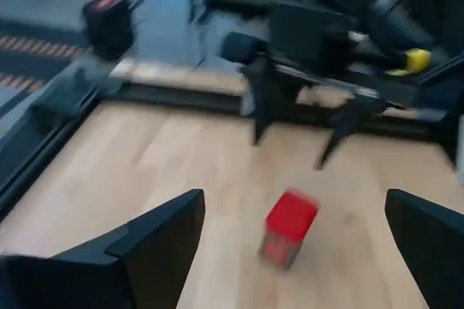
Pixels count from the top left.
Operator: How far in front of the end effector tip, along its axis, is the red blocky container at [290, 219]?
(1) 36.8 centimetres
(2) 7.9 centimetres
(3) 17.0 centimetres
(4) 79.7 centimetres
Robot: 3
